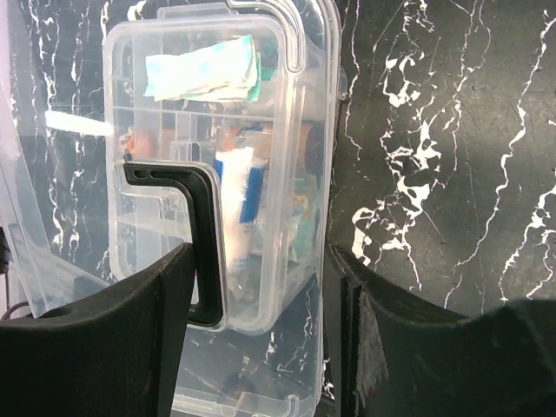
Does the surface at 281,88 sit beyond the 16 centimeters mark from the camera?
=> Yes
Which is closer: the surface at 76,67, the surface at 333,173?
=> The surface at 333,173
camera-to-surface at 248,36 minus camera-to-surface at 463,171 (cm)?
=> -6.7 centimeters
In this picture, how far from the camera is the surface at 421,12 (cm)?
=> 26.9 centimeters
